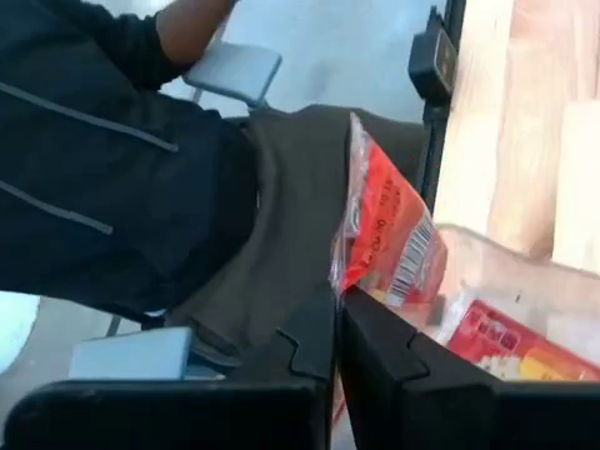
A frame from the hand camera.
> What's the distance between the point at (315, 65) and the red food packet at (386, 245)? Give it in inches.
It's about 71.2 inches.
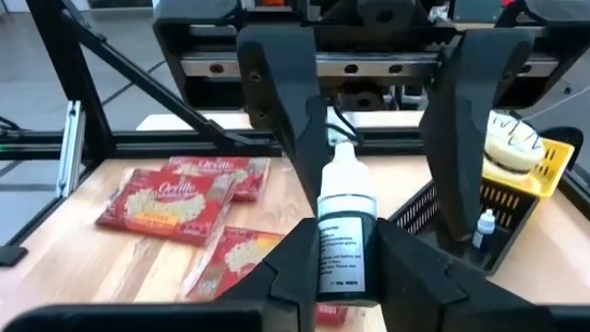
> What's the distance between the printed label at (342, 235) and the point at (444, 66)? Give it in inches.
It's about 3.8 inches.
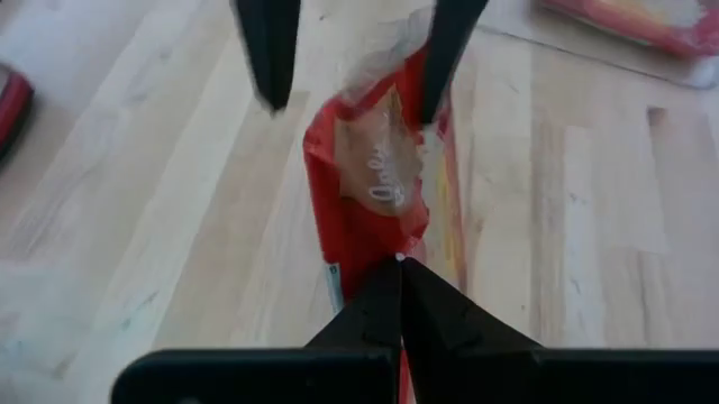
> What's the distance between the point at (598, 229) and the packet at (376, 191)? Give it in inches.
It's about 8.9 inches.
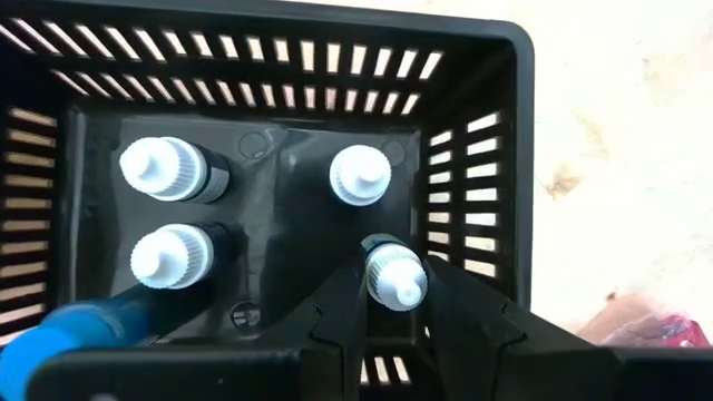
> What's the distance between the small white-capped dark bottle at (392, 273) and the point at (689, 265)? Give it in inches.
It's about 6.1 inches.
